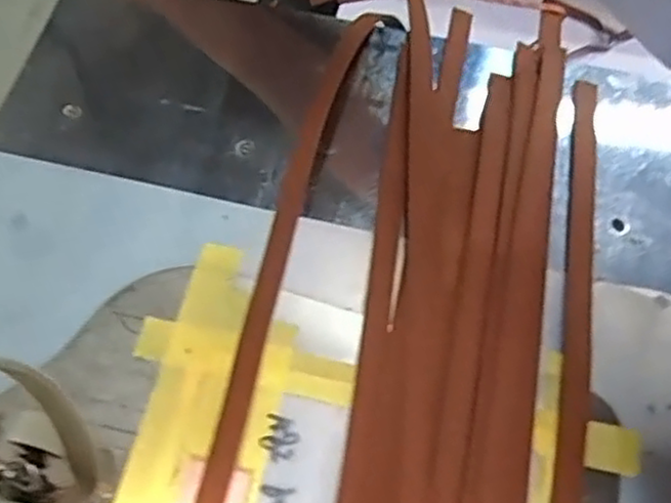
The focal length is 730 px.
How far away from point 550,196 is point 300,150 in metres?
0.161

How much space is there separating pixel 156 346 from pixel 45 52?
231mm

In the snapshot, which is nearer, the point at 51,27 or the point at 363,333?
the point at 363,333

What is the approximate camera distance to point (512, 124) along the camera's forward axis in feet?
1.595

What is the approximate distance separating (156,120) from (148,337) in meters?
0.154

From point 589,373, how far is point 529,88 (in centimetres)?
20.0

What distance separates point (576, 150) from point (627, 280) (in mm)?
93

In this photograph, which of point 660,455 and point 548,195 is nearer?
point 660,455

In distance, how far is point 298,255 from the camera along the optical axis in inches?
17.01

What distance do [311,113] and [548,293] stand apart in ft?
0.636

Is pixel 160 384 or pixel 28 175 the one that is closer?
pixel 160 384

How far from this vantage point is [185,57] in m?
0.515

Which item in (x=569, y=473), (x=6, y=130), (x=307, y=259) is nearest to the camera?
(x=569, y=473)

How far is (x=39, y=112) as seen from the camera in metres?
0.483

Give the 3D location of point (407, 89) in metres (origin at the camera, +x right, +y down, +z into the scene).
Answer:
(0.048, -0.107, 0.490)

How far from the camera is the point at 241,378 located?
400 millimetres

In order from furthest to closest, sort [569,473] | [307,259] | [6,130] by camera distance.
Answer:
[6,130] > [307,259] > [569,473]

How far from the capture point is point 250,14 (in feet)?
1.738

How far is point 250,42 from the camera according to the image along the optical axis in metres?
0.522

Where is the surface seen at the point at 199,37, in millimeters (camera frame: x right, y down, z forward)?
(-96, -151, 521)

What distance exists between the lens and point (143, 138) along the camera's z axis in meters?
0.475

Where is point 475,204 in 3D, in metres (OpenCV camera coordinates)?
(0.088, -0.029, 0.459)

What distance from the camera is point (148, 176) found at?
1.519ft
